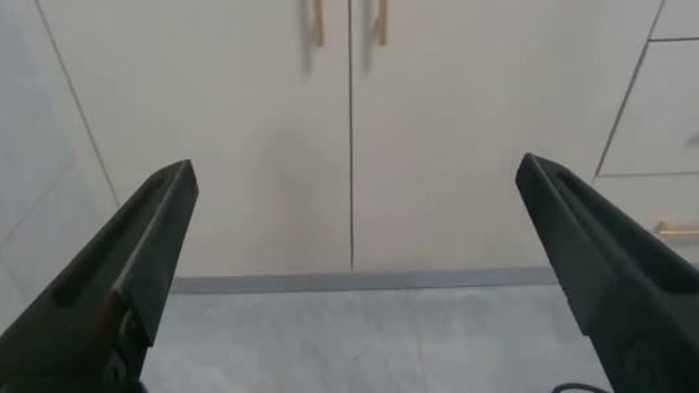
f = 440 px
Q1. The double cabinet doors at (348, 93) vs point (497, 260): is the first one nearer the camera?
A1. yes

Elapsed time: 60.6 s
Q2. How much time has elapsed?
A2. The elapsed time is 60.6 seconds.

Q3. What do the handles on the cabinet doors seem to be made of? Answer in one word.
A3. Metal

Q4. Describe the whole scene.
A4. Two dark gripper jaws reach in from the left and right sides, with nothing held between them. Behind them are pale cabinet doors with gold-coloured handles, and drawers on the right. The floor is grey, and a bit of dark cable shows near the bottom right.

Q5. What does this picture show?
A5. It shows a gripper's two dark jaws in front of pale cabinet doors and a grey floor.

